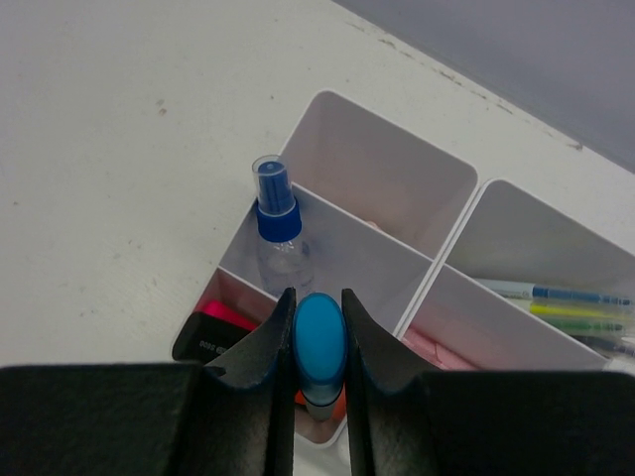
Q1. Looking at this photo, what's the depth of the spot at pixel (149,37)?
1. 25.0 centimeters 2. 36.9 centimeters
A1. 2

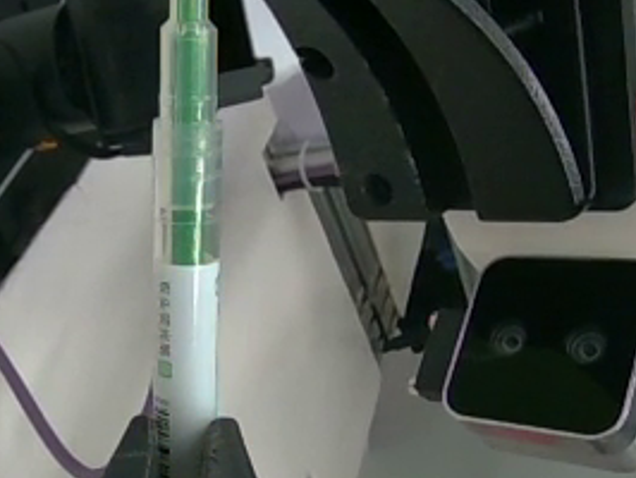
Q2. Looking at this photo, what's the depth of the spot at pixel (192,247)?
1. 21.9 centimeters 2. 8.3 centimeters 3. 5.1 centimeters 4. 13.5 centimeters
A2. 4

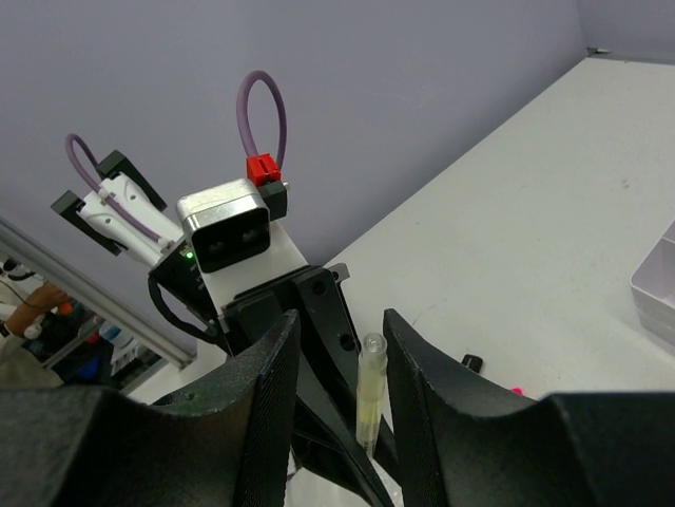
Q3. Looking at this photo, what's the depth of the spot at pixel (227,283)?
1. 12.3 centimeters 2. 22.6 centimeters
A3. 2

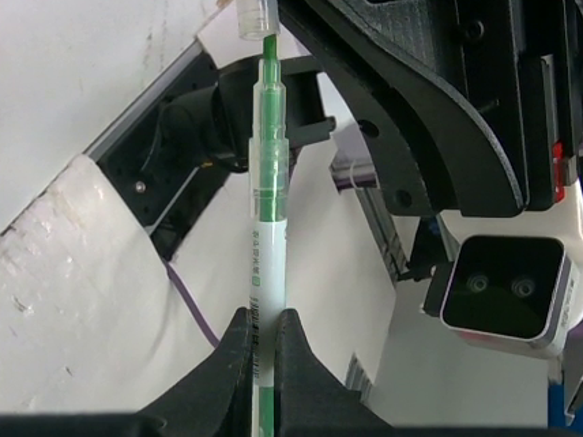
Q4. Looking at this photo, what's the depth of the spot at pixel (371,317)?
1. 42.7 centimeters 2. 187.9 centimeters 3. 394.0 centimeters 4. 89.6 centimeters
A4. 4

